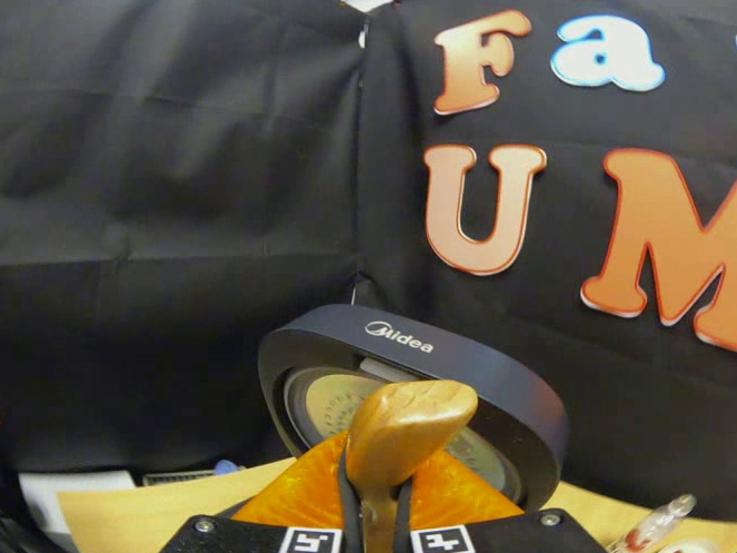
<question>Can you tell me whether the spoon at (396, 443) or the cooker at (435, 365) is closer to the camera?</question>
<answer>spoon</answer>
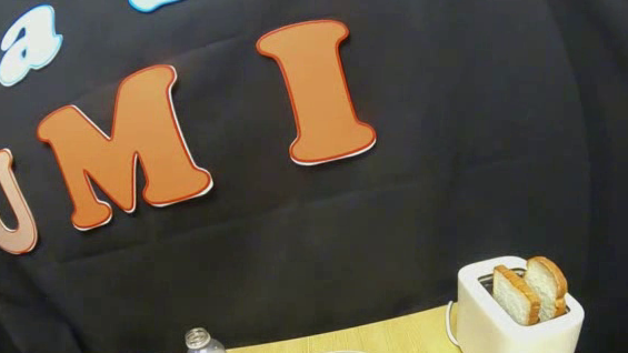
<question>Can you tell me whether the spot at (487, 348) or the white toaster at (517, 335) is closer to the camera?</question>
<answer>white toaster at (517, 335)</answer>
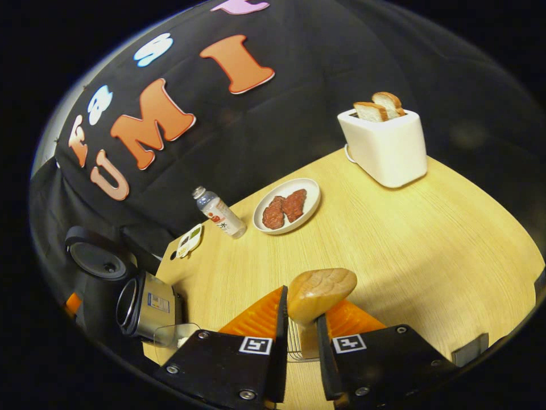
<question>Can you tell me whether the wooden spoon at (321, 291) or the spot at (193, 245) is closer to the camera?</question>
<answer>wooden spoon at (321, 291)</answer>
